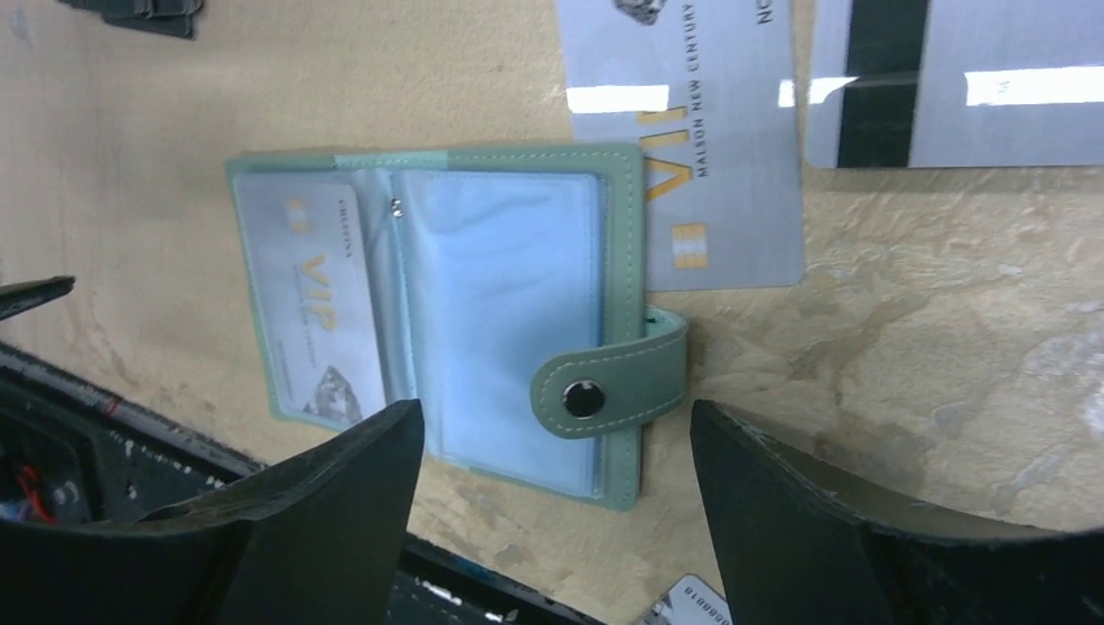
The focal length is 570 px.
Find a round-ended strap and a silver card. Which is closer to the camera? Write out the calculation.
Round-ended strap: at (612, 384), depth ≈ 12.9 cm
Silver card: at (313, 313), depth ≈ 19.5 cm
Depths: 12.9 < 19.5
Answer: round-ended strap
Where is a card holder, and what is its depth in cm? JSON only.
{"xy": [625, 261], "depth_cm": 14.7}
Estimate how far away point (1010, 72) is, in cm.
9.6
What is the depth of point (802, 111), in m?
0.123
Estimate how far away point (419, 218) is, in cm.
16.6
